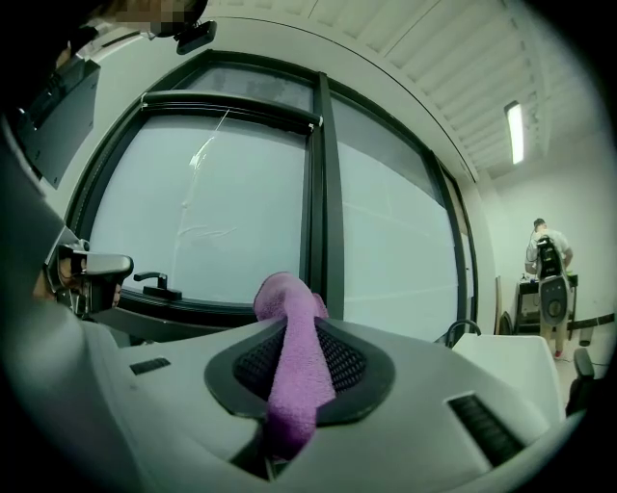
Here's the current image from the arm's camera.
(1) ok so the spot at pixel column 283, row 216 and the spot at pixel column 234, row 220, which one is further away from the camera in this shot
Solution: The spot at pixel column 283, row 216, I'd say.
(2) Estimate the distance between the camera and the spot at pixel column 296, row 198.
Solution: Close to 52.7 cm.
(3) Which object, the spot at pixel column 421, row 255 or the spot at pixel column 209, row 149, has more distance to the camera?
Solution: The spot at pixel column 421, row 255 is further.
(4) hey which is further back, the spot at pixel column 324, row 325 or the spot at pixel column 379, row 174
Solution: It's the spot at pixel column 379, row 174.
